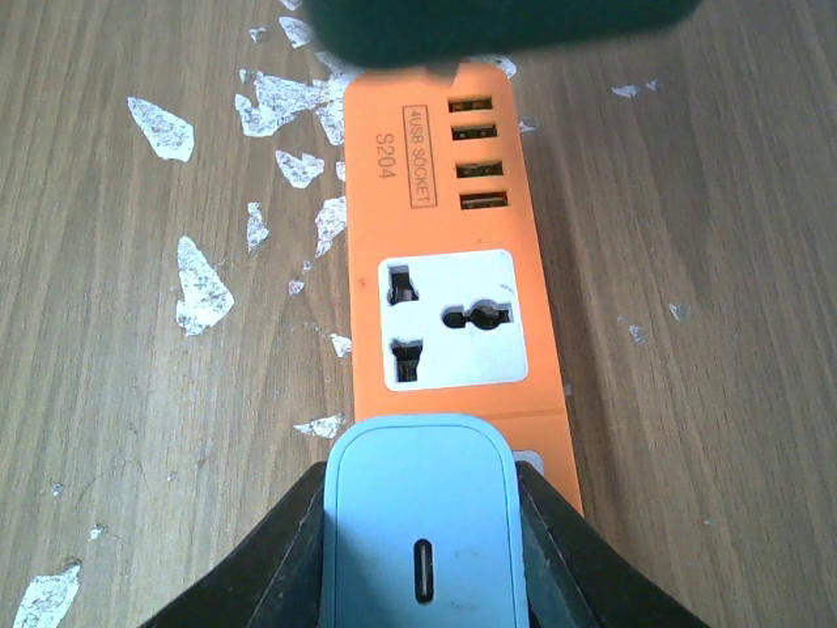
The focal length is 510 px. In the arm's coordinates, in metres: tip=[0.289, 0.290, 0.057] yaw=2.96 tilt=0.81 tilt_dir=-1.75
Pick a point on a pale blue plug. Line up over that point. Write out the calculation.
Pale blue plug: at (421, 525)
Going straight down, the gripper lands at: (423, 491)
Offset right in the image: about 0.000 m
Offset up in the image: about -0.005 m
Image right, in the arm's axes = (cos(yaw), sin(yaw)) = (cos(2.96), sin(2.96)) = (-0.984, 0.181)
Image up, in the arm's axes = (-sin(yaw), cos(yaw)) = (-0.181, -0.984)
Move = offset right * image right + offset up * image up = 0.000 * (-0.984, 0.181) + (-0.005) * (-0.181, -0.984) = (0.001, 0.005) m
Goal = tip + move = (0.289, 0.290) + (0.001, 0.005) = (0.290, 0.295) m
Distance to move = sqrt(0.001^2 + 0.005^2) = 0.005 m
Lined up before the move (within 0.02 m)? 0.005 < 0.02, so yes
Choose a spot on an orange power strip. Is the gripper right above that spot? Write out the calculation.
Orange power strip: at (392, 196)
Going straight down, the gripper lands at: (423, 491)
Offset right in the image: about -0.007 m
Offset up in the image: about 0.074 m
Image right, in the arm's axes = (cos(yaw), sin(yaw)) = (cos(2.96), sin(2.96)) = (-0.984, 0.181)
Image up, in the arm's axes = (-sin(yaw), cos(yaw)) = (-0.181, -0.984)
Move = offset right * image right + offset up * image up = -0.007 * (-0.984, 0.181) + 0.074 * (-0.181, -0.984) = (-0.007, -0.074) m
Goal = tip + move = (0.289, 0.290) + (-0.007, -0.074) = (0.282, 0.216) m
Distance to move = sqrt((-0.007)^2 + (-0.074)^2) = 0.074 m
Lined up (within 0.02 m)? 0.074 >= 0.02, so no
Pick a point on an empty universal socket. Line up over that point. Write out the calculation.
Empty universal socket: at (451, 321)
Going straight down, the gripper lands at: (423, 491)
Offset right in the image: about 0.008 m
Offset up in the image: about 0.040 m
Image right, in the arm's axes = (cos(yaw), sin(yaw)) = (cos(2.96), sin(2.96)) = (-0.984, 0.181)
Image up, in the arm's axes = (-sin(yaw), cos(yaw)) = (-0.181, -0.984)
Move = offset right * image right + offset up * image up = 0.008 * (-0.984, 0.181) + 0.040 * (-0.181, -0.984) = (-0.015, -0.038) m
Goal = tip + move = (0.289, 0.290) + (-0.015, -0.038) = (0.274, 0.252) m
Distance to move = sqrt((-0.015)^2 + (-0.038)^2) = 0.041 m
Lined up before the move (within 0.02 m)? 0.041 >= 0.02, so no
